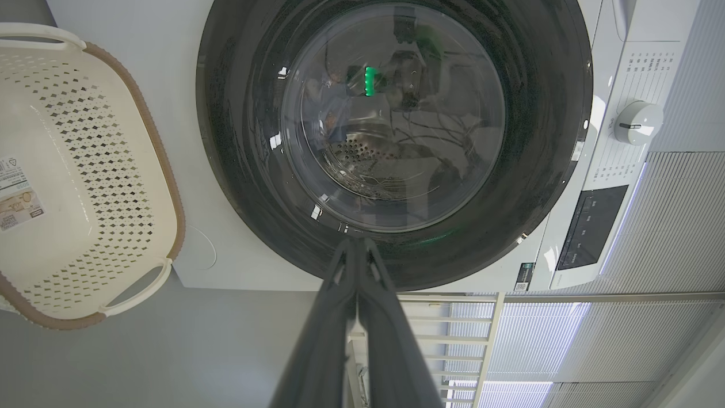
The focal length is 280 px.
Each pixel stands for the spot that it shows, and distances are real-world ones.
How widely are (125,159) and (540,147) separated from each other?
0.53 metres

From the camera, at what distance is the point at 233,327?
0.73 meters

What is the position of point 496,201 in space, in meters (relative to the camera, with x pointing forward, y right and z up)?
(0.352, 0.170, 0.003)

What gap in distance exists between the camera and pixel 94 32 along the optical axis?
1.048 ft

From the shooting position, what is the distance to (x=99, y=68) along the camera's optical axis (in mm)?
300

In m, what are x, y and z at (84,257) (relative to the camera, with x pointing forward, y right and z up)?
(0.364, -0.376, -0.073)

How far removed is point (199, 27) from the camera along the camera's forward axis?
30.4cm

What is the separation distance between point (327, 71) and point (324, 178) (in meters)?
0.14

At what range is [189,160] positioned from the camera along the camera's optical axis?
0.39 meters

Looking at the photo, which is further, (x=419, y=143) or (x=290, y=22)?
(x=419, y=143)

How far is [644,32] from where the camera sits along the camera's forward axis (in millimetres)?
254

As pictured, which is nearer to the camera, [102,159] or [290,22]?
[290,22]

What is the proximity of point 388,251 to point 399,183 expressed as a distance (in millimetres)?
100

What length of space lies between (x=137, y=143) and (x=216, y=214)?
14.3cm

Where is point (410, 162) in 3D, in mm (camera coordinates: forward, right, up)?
(371, 64, 55)

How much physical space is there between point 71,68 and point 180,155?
0.15 m

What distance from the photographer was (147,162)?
376mm

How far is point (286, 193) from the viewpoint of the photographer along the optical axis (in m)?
0.38

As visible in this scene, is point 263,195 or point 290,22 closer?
point 290,22

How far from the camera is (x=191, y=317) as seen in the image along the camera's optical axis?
580mm

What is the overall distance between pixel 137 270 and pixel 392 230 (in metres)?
0.34
